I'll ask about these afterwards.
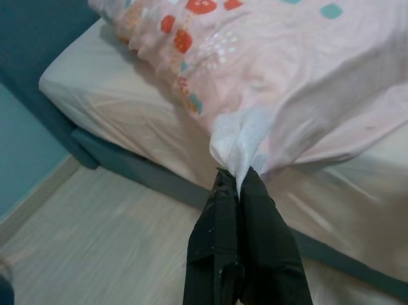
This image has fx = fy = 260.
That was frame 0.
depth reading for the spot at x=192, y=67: 31.7 centimetres
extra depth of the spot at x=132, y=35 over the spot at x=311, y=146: 13.1 centimetres
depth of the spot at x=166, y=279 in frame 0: 68.6 centimetres
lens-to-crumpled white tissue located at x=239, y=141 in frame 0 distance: 9.7 centimetres
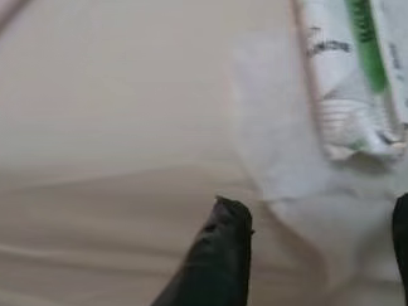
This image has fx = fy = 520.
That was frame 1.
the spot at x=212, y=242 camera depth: 8.6 centimetres
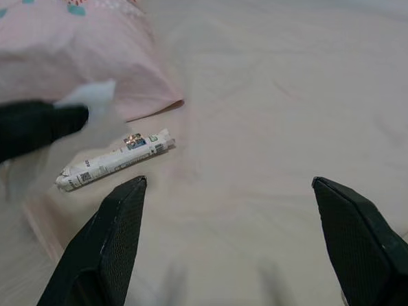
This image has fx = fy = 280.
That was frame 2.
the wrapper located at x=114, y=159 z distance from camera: 34.3 centimetres
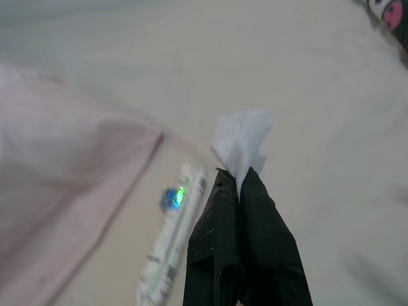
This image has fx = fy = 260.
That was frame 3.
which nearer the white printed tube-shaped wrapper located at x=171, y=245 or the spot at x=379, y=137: The white printed tube-shaped wrapper located at x=171, y=245
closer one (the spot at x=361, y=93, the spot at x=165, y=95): The spot at x=361, y=93
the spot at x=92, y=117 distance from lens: 26.5 centimetres
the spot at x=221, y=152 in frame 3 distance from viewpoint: 10.1 centimetres
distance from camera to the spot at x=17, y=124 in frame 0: 77.9 centimetres
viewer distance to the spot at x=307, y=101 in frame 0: 25.7 centimetres
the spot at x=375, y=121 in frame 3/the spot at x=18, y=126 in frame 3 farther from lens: The spot at x=375, y=121 in frame 3
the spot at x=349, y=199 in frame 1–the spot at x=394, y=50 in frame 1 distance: 4.6 centimetres
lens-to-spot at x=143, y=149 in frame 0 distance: 56.7 centimetres
